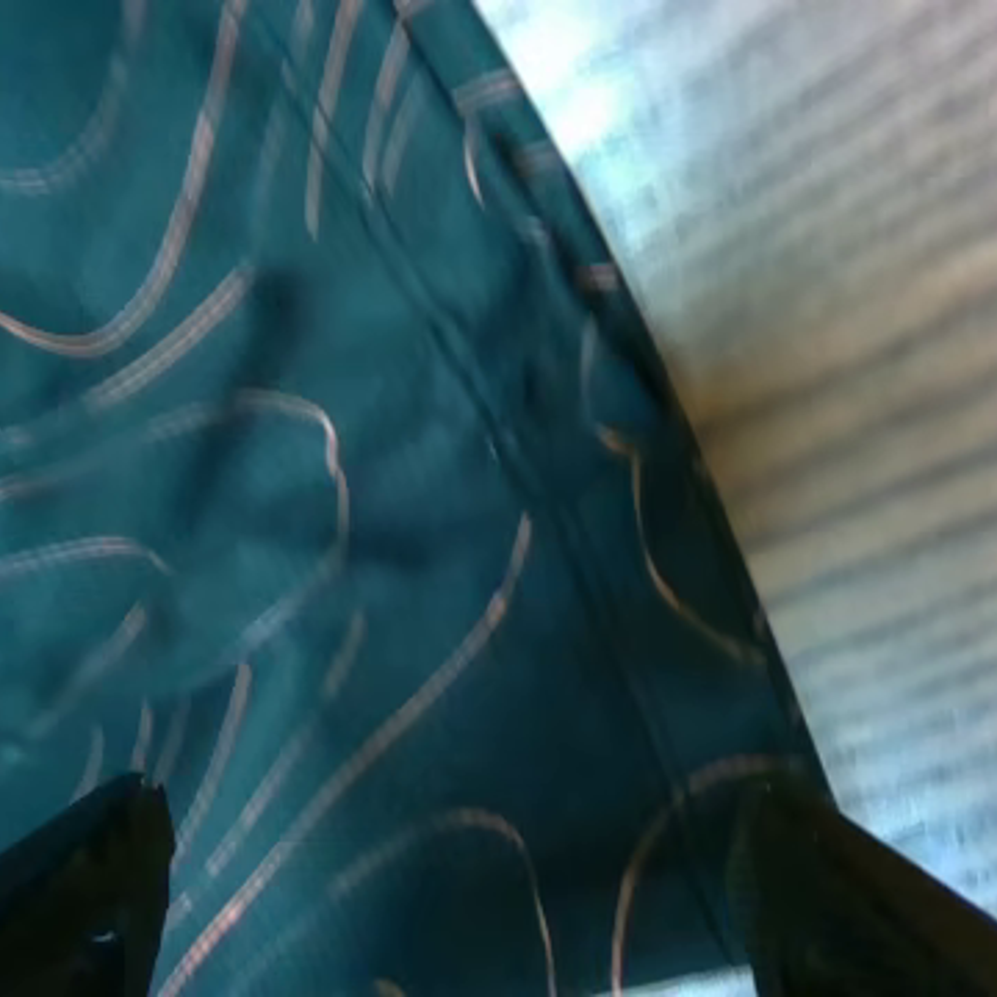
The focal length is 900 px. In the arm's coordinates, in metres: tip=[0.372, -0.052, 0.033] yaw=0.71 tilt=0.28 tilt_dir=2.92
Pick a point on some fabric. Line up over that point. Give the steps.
Fabric: at (120, 397)
Where the gripper would land: (496, 671)
Gap right in the picture ~ -0.058 m
Gap up in the picture ~ 0.040 m
Picture right, in the arm's axes = (cos(yaw), sin(yaw)) = (cos(0.71), sin(0.71)) = (0.758, 0.652)
Picture up, in the arm's axes = (-sin(yaw), cos(yaw)) = (-0.652, 0.758)
Move = gap right * picture right + gap up * picture up = -0.058 * (0.758, 0.652) + 0.040 * (-0.652, 0.758) = (-0.070, -0.007) m
Target = tip + move = (0.372, -0.052) + (-0.070, -0.007) = (0.302, -0.059) m
Length of the move = sqrt((-0.070)**2 + (-0.007)**2) = 0.070 m
Already lined up (within 0.02 m)? 0.070 >= 0.02, so no
